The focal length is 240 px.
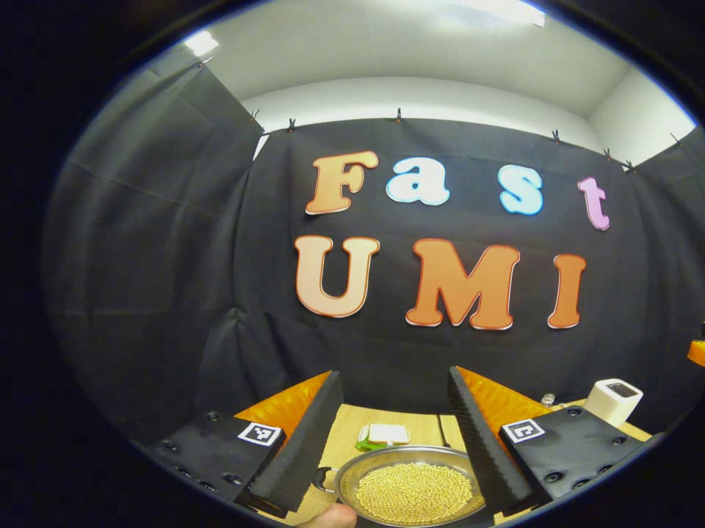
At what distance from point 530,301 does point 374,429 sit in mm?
625

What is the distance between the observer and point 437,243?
0.663 m

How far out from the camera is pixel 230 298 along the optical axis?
2.616 ft

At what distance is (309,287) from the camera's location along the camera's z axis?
776mm

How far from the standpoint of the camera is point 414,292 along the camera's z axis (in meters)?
0.669

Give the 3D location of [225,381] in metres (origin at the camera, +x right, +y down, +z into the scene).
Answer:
(-0.488, 0.479, 0.657)

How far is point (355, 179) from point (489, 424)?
0.855m

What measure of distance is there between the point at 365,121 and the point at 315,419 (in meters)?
1.153

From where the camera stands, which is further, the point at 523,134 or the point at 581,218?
the point at 523,134

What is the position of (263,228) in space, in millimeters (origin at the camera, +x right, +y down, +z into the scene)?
(-359, -159, 870)

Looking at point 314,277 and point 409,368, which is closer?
point 409,368

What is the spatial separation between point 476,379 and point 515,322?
630 mm

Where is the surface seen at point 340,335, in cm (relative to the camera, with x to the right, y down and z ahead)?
(-4.5, 26.5, 72.8)

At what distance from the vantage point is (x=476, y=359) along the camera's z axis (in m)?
0.580

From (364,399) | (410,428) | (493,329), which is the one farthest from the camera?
(364,399)

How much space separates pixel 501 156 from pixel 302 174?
0.798 m

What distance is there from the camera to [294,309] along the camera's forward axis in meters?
0.790

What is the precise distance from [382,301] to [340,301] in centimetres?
13.8

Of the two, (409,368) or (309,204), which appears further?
(309,204)

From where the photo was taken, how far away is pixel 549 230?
0.554 metres

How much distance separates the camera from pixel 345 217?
77.4 cm

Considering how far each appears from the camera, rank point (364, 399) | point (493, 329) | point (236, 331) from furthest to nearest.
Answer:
point (236, 331), point (364, 399), point (493, 329)

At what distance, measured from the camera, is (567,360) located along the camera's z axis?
0.460 meters
